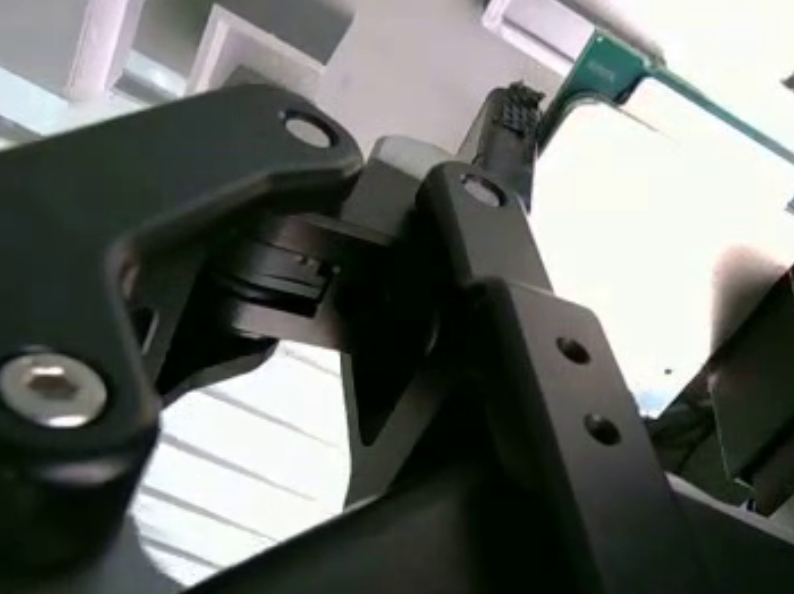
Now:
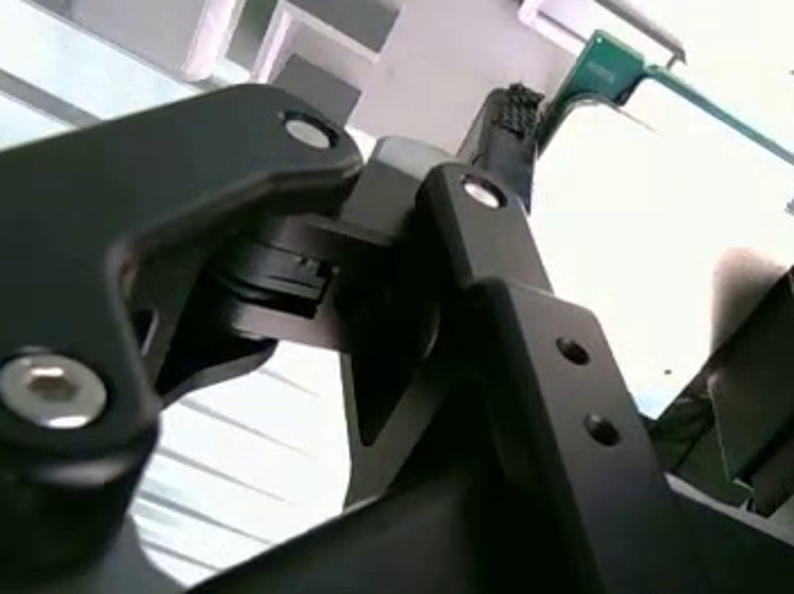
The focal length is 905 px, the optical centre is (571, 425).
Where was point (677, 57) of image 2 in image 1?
[657, 62]
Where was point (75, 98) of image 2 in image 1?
[9, 112]
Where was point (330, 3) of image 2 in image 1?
[272, 9]
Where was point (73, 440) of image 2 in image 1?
on the gripper
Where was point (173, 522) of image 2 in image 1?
hidden
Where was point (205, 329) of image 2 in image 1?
on the gripper
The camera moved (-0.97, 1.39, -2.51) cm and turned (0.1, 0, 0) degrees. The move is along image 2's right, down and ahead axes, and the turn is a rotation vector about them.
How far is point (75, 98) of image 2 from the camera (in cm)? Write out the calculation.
Match in image 1: (9, 112)
Lens distortion: too large to triangulate
Depth ~ 33.3 cm
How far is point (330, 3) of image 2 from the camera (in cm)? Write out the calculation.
Match in image 1: (272, 9)
Lens distortion: small
Corrected for the turn = (272, 9) rotated by (-0.1, 0, 0) degrees = (272, 11)
Disparity in x = 272 - 330 = -58 px
Pixels from centre = 272 - 571 = -299 px
Depth = (focal length * move right - pixels from centre * move ahead) / disparity = (905 * (-0.97) - (-299) * (-2.51)) / (-58) = (-877.85 - 750.49) / (-58) = -1628.34 / (-58) = 28.1 cm
